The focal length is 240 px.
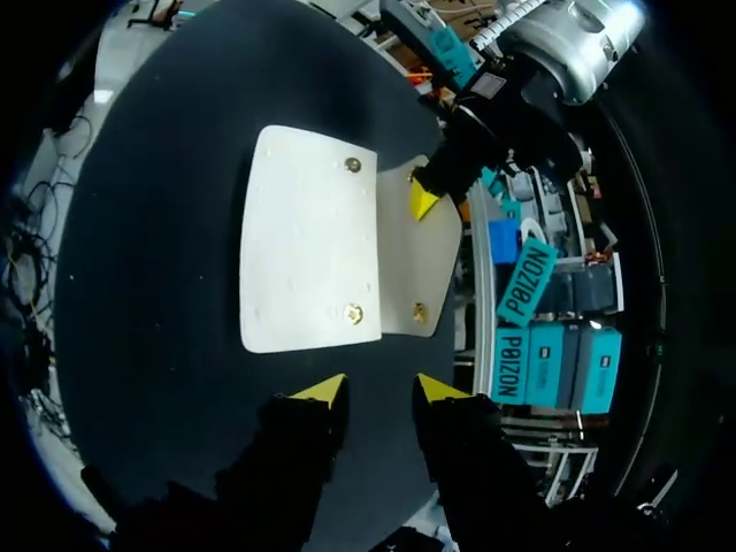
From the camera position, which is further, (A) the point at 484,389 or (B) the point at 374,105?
(A) the point at 484,389

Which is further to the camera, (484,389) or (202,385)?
(484,389)

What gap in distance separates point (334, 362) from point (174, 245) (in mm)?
224

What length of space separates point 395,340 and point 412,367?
76 millimetres

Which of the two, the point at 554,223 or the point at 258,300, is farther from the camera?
the point at 554,223

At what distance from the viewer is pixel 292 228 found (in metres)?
0.191

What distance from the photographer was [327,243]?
0.689 ft

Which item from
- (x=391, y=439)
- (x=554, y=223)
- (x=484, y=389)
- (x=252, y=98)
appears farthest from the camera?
(x=554, y=223)

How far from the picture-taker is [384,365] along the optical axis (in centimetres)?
36.3

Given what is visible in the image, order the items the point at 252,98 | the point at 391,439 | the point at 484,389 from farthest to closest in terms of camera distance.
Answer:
1. the point at 484,389
2. the point at 391,439
3. the point at 252,98

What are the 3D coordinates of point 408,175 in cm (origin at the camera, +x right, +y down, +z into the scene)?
(3.0, -12.0, 24.5)

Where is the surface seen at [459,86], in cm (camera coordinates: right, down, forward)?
(45.0, -114.1, 99.6)

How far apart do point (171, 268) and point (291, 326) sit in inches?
4.84

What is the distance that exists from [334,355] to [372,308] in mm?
99

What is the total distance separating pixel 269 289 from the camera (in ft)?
0.576

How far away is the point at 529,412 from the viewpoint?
7.963 feet

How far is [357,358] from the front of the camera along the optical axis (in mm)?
320

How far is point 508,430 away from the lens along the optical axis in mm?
2016

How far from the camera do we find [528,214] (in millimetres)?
2258

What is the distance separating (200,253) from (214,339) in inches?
3.13

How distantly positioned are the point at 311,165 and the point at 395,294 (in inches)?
6.08

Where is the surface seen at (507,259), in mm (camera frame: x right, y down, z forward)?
(525, -110, 910)

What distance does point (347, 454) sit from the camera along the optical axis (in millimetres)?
289
